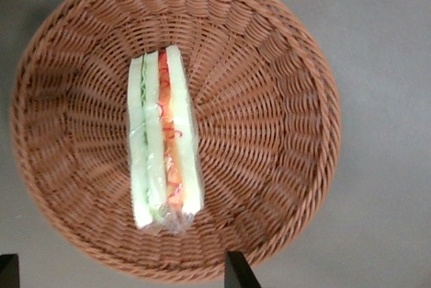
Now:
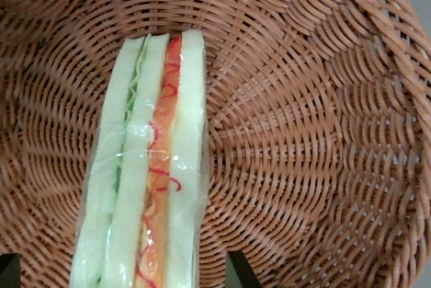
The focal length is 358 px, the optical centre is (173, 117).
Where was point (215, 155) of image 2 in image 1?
[202, 121]
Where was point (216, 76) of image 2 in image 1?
[192, 71]
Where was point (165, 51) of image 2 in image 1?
[157, 61]
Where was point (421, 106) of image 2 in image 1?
[308, 63]
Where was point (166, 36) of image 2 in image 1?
[156, 52]
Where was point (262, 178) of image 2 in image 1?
[234, 130]
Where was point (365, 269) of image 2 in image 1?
[307, 170]
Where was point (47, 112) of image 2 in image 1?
[87, 117]
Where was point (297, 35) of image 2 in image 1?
[236, 36]
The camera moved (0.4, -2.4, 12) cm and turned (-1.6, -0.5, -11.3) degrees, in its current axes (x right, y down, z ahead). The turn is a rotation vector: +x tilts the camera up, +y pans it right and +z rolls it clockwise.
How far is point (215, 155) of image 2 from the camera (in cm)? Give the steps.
Match in image 1: (202, 121)
Lens distortion: small
Without the rotation = (202, 121) rotated by (1.6, 0.5, 11.3) degrees = (205, 117)
Parallax in y = 117 - 155 = -38 px
Pixels from centre = 117 - 117 = 0 px
Depth = (focal length * move down - pixels from centre * move ahead) / parallax = (358 * (-2.4) - 0 * 12) / (-38) = (-859.2 - 0) / (-38) = -859.2 / (-38) = 22.6 cm
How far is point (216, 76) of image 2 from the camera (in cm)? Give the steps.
Match in image 1: (192, 71)
Lens distortion: small
Without the rotation = (192, 71) rotated by (1.6, 0.5, 11.3) degrees = (205, 66)
Parallax in x = 205 - 216 = -11 px
Pixels from centre = 205 - 173 = 32 px
Depth = (focal length * move right - pixels from centre * move ahead) / parallax = (358 * 0.4 - 32 * 12) / (-11) = (143.2 - 384) / (-11) = -240.8 / (-11) = 21.9 cm
